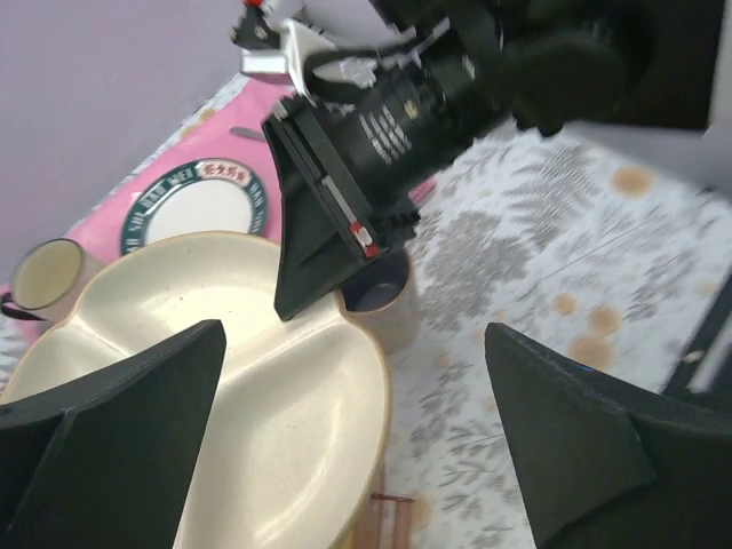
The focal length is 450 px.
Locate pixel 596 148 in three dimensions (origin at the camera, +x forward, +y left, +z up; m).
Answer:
(0.532, -0.287, 0.156)

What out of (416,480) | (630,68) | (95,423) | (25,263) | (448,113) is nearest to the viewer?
(95,423)

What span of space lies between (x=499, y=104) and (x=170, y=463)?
19.3cm

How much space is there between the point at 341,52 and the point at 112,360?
0.743 feet

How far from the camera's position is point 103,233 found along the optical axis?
60.3cm

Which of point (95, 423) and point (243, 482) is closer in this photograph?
point (95, 423)

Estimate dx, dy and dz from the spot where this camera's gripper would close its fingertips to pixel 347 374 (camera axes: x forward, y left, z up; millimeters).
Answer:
(113, 4, -38)

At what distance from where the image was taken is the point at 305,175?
0.795ft

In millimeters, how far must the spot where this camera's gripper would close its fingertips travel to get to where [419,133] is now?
119

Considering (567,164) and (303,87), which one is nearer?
(303,87)

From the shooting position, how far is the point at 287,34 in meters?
0.245

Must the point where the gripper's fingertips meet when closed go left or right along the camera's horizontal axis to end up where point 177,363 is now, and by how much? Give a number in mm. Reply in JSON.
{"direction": "left", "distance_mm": 44}

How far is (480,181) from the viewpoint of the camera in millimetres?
540

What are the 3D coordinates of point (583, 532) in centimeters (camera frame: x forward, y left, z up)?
(8.6, -4.4, -4.9)

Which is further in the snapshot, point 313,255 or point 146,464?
point 313,255

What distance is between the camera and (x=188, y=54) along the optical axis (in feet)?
2.145

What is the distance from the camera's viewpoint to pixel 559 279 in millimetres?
469

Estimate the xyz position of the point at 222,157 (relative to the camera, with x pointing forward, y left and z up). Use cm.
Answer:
(62.8, 18.9, 17.0)

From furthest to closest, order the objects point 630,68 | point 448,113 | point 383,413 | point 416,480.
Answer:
point 416,480 > point 383,413 > point 448,113 > point 630,68

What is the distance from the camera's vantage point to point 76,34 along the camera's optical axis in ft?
1.760

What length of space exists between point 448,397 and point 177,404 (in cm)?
36.1

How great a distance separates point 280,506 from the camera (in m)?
0.234

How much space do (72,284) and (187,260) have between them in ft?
0.878

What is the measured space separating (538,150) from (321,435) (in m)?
0.453

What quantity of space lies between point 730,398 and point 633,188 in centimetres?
23.5

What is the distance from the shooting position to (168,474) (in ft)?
0.356

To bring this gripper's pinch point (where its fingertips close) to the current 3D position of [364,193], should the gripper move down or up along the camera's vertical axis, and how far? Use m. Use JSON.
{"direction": "up", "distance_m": 0.061}
